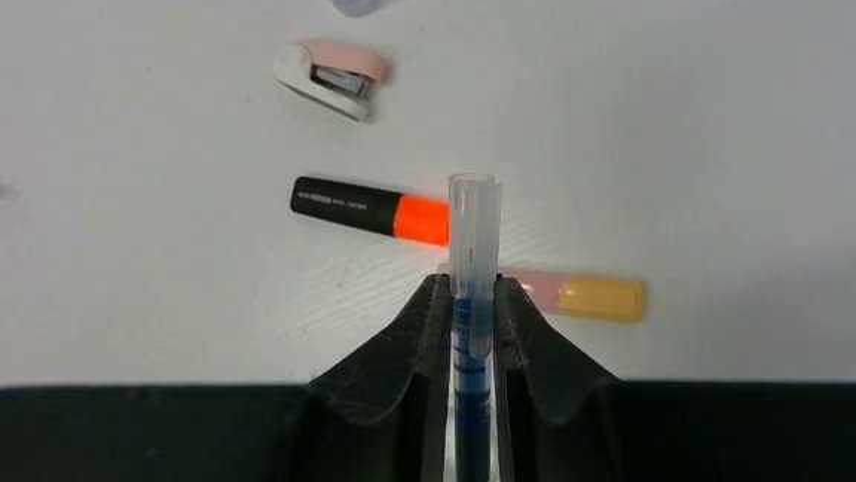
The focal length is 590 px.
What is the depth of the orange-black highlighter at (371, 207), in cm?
35.1
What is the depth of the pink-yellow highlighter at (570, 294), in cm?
33.9
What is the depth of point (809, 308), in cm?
31.4
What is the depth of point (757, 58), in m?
0.335
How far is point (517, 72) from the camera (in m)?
0.362
